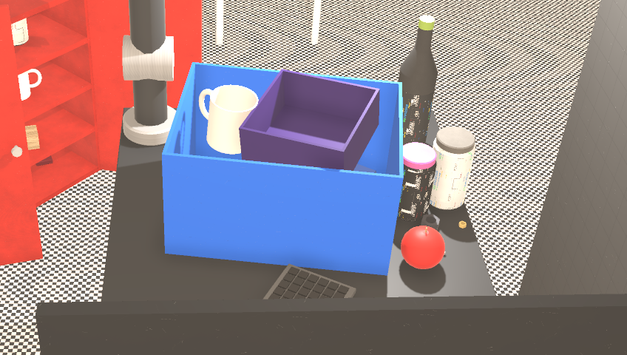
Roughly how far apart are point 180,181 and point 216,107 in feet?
0.491

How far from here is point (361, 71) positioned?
3669 millimetres

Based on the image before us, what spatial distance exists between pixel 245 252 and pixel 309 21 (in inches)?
94.74

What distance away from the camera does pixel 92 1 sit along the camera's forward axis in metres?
2.697

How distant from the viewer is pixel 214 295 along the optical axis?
1.627m

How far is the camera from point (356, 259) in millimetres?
1680

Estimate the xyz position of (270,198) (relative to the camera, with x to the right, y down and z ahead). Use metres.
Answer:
(-0.073, 0.036, 1.609)

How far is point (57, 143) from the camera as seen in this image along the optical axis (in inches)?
112.96

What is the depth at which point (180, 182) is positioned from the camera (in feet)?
5.252

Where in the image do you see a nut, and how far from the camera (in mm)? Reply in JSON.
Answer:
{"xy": [430, 221], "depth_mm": 1819}

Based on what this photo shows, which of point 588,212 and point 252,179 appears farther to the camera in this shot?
point 588,212

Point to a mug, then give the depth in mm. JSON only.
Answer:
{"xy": [225, 120], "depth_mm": 1657}

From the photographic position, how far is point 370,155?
1.902m

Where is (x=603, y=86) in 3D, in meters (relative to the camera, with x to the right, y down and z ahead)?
(0.612, -0.191, 2.004)

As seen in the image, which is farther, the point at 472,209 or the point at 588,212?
the point at 472,209

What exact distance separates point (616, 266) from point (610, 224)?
0.089 meters

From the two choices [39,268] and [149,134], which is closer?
[149,134]

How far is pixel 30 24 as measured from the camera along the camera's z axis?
110.17 inches

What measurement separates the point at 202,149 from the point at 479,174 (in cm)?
149.4
